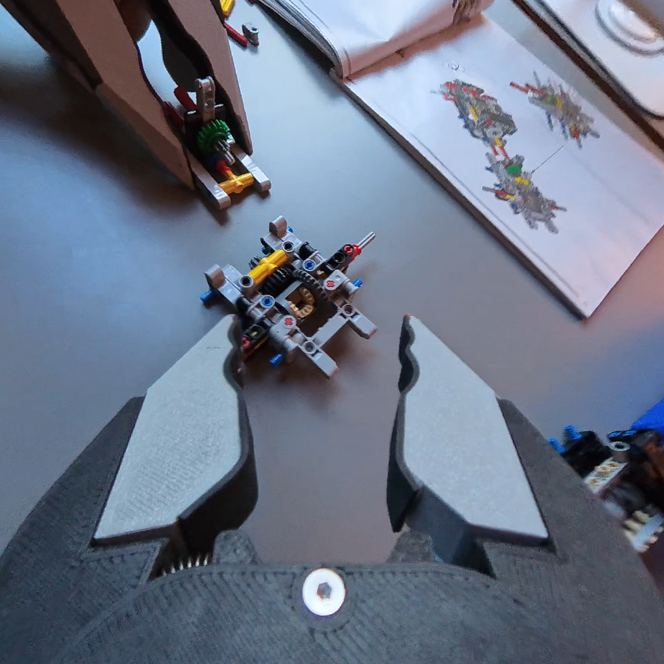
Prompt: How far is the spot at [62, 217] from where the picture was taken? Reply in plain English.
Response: Roughly 8.0 in from the viewpoint.

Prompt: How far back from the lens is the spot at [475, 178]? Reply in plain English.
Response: Approximately 11.0 in.

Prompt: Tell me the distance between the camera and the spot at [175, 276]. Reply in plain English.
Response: The depth is 8.1 in.

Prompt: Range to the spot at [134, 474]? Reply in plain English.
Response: 2.7 in or so.

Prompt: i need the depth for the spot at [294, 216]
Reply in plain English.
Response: That's 9.4 in.

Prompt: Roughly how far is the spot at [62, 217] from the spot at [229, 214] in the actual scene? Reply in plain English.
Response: Roughly 3.7 in in a straight line.

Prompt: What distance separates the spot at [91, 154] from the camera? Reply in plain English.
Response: The depth is 8.7 in.

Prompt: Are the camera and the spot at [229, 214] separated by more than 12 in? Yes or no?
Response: no

